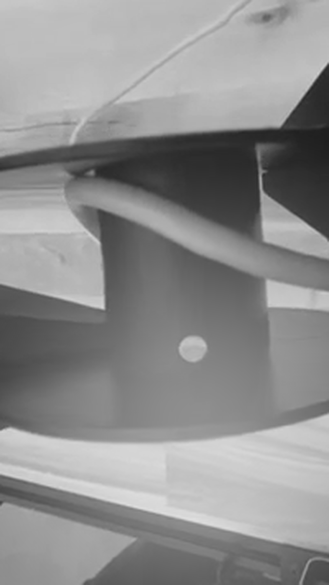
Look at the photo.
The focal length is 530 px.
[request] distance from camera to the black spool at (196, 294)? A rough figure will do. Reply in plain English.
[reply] 93 mm from the camera.
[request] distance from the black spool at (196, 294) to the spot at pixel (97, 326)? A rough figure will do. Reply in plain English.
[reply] Estimated: 22 mm.
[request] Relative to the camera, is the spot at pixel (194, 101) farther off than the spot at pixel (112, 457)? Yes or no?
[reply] No.
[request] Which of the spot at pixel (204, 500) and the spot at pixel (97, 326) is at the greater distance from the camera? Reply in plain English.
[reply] the spot at pixel (204, 500)
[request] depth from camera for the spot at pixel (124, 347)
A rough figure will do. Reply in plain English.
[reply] Roughly 99 mm from the viewpoint.
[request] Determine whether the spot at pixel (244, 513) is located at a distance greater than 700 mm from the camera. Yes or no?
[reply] No.
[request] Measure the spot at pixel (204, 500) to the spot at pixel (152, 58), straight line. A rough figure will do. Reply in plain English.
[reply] About 286 mm, straight-line.
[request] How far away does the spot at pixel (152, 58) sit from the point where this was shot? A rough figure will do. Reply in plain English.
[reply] The camera is 332 mm from the spot at pixel (152, 58).
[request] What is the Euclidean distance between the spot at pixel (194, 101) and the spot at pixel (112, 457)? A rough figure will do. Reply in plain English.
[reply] Somewhere around 247 mm.
